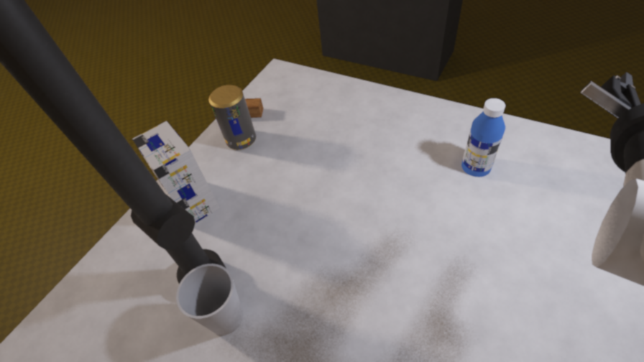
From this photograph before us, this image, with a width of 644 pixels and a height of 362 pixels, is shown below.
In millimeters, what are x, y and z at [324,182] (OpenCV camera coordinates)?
(5, 3, 763)

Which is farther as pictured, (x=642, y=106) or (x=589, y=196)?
(x=589, y=196)

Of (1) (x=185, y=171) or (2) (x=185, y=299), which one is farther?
(1) (x=185, y=171)

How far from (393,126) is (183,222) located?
49.1cm

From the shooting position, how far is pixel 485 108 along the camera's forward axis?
64.0cm

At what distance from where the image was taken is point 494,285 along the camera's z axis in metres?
0.605

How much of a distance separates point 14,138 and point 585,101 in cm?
303.8

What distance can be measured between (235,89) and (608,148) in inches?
27.93

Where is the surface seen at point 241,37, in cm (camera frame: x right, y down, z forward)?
(-53.9, -95.6, 268.2)

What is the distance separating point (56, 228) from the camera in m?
1.809

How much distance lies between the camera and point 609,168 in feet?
2.363

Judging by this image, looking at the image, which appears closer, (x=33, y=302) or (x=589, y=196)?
(x=589, y=196)

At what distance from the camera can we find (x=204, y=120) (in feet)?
7.165

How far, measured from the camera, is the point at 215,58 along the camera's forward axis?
8.378 feet

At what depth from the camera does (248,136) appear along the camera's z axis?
2.690ft

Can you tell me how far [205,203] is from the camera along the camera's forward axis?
71.6 centimetres

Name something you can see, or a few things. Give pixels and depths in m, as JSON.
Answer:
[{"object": "cup", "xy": [209, 297], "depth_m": 0.605}, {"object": "can", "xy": [233, 116], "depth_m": 0.767}, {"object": "box", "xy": [177, 170], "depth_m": 0.634}, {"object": "bottle", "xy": [484, 139], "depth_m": 0.664}]

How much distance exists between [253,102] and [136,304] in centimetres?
46.5
